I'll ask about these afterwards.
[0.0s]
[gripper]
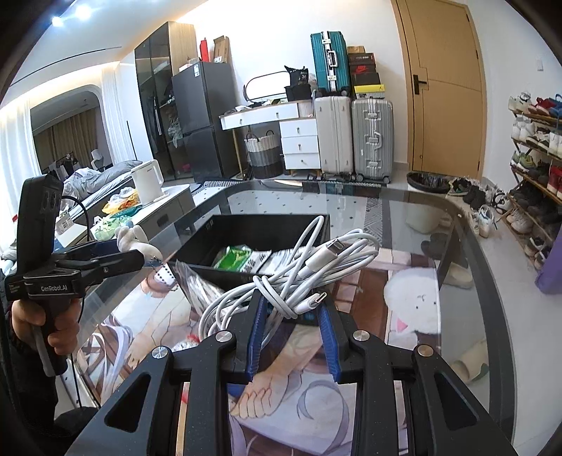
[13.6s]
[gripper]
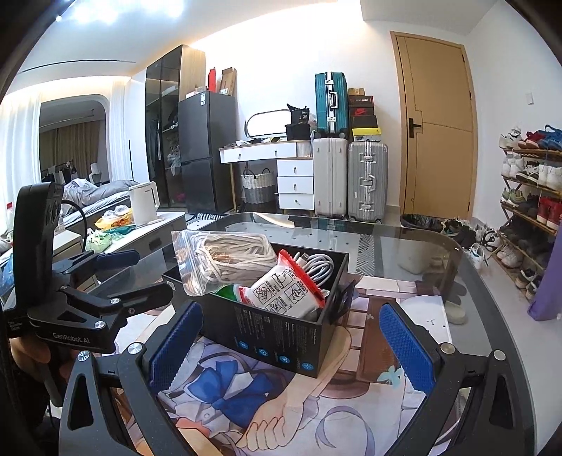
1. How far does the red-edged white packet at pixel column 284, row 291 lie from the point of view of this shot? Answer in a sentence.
Seen from the camera, the red-edged white packet at pixel column 284, row 291 lies at a depth of 17.7 centimetres.
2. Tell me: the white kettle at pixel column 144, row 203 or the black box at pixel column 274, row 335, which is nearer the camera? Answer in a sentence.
Between the white kettle at pixel column 144, row 203 and the black box at pixel column 274, row 335, the one that comes first in depth is the black box.
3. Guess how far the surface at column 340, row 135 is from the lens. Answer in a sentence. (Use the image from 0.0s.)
The surface at column 340, row 135 is at a depth of 162.1 centimetres.
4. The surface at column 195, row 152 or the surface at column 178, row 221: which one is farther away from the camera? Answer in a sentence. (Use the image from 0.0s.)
Out of the surface at column 195, row 152 and the surface at column 178, row 221, the one further from the camera is the surface at column 195, row 152.
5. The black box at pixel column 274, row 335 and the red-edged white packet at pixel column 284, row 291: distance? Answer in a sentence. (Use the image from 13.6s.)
The distance separating the black box at pixel column 274, row 335 and the red-edged white packet at pixel column 284, row 291 is roughly 3.9 centimetres.
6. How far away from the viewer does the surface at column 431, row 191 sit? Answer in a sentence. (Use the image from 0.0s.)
The surface at column 431, row 191 lies at roughly 91.2 centimetres from the camera.
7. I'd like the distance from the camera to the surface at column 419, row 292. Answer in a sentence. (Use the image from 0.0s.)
The distance between the camera and the surface at column 419, row 292 comes out to 23.7 centimetres.
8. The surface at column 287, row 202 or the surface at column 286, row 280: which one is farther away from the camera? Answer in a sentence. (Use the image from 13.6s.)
Ranking the surface at column 287, row 202 and the surface at column 286, row 280 by depth, the farther comes out as the surface at column 287, row 202.
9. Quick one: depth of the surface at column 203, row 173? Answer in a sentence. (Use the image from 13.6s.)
The camera is separated from the surface at column 203, row 173 by 217.1 centimetres.
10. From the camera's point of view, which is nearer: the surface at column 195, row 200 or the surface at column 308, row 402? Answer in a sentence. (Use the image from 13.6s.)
The surface at column 195, row 200 and the surface at column 308, row 402 differ in depth, and the closer of them is the surface at column 308, row 402.
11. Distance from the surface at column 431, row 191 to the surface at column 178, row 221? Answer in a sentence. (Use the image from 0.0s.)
In the real scene, the surface at column 178, row 221 and the surface at column 431, row 191 are separated by 110.4 centimetres, point to point.
